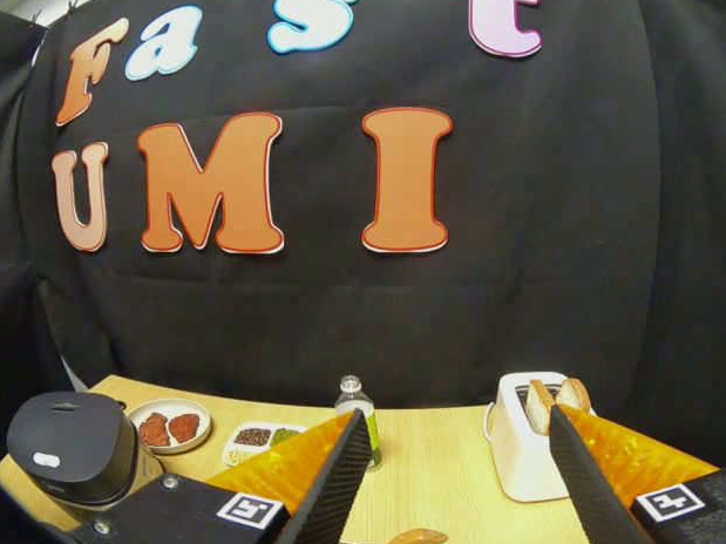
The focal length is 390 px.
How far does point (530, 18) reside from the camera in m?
0.577

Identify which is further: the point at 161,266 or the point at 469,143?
the point at 161,266

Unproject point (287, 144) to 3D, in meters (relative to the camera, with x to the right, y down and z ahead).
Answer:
(-0.159, -0.277, 0.696)

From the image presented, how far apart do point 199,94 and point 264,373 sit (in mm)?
717

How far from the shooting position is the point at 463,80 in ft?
2.063

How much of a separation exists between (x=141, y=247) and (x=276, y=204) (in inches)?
15.31

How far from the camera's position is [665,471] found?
6.9cm

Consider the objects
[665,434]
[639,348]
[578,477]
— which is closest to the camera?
[578,477]

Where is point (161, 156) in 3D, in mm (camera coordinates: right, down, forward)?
(-477, -277, 732)

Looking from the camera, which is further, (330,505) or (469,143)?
(469,143)

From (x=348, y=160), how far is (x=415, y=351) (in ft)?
1.505

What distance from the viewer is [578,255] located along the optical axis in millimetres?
678

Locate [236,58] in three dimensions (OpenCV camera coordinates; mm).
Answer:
(-310, -508, 665)

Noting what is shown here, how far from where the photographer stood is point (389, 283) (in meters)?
0.740

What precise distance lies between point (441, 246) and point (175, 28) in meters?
0.904

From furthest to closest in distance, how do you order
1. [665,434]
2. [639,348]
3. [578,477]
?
[639,348] → [665,434] → [578,477]

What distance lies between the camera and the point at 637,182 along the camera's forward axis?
621 mm

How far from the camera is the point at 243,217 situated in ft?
2.430

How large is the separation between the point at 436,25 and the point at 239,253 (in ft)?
2.213

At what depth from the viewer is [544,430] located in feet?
1.294

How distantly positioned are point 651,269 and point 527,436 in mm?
565

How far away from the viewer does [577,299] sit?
700 millimetres
